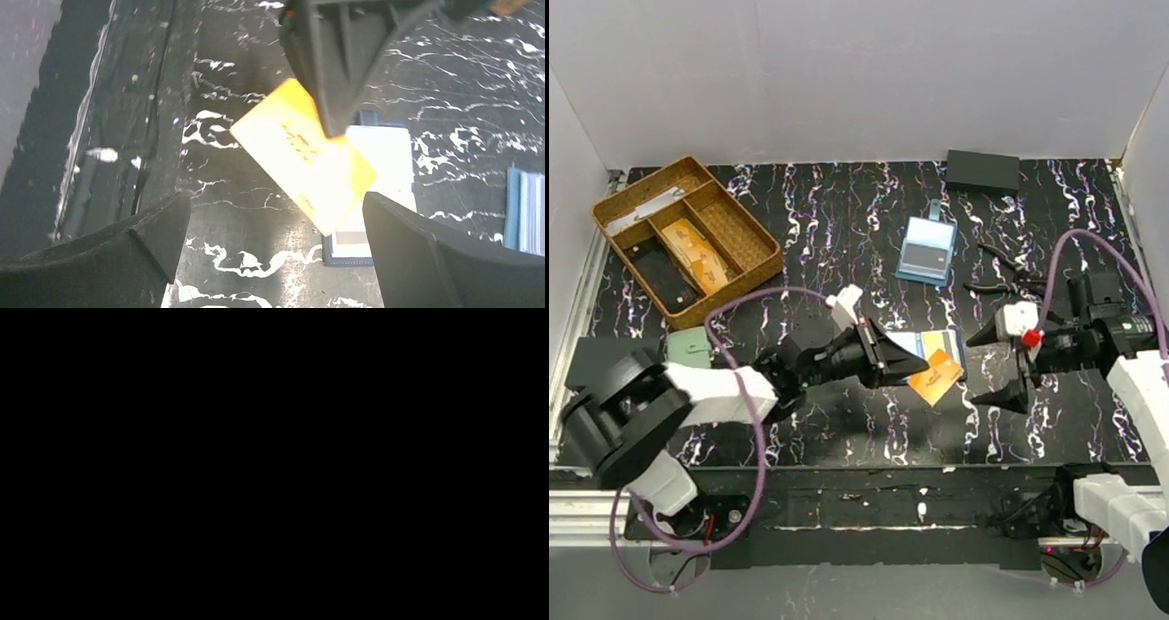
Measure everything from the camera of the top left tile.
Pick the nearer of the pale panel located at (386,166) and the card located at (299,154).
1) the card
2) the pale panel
1

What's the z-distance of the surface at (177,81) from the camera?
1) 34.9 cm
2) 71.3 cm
1

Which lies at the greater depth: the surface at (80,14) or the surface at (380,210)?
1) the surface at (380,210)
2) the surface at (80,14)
2

